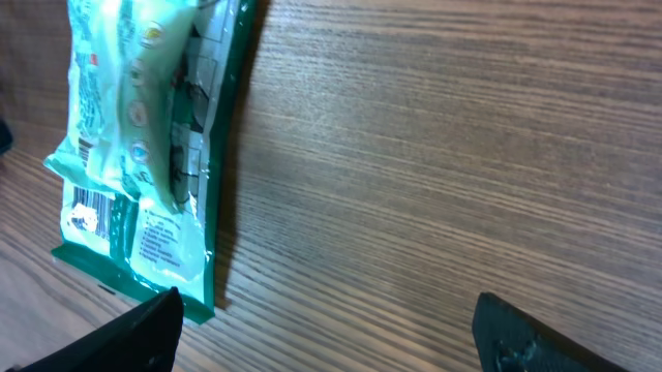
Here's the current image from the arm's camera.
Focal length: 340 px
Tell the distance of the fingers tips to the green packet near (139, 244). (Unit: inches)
7
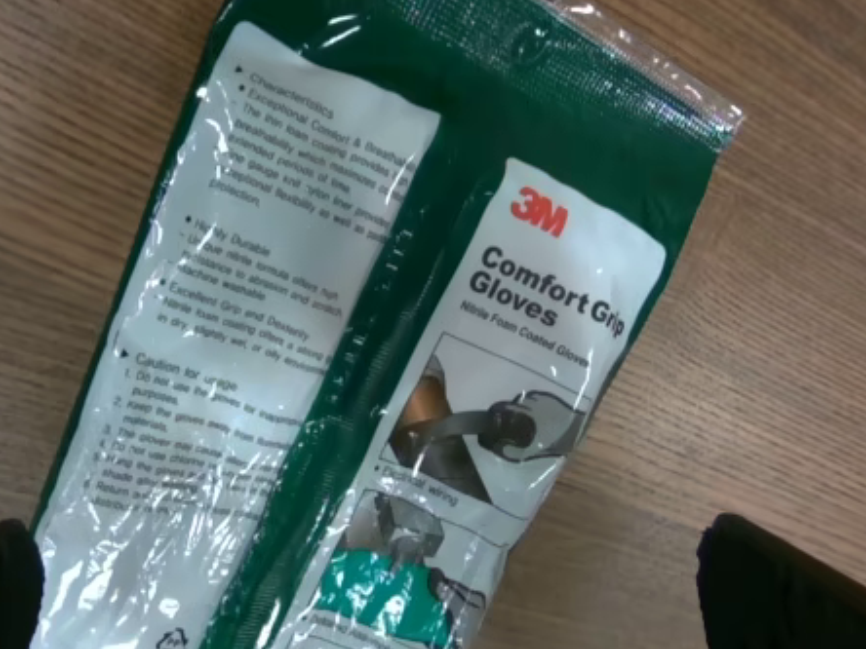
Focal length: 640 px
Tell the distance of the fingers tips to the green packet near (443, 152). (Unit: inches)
4
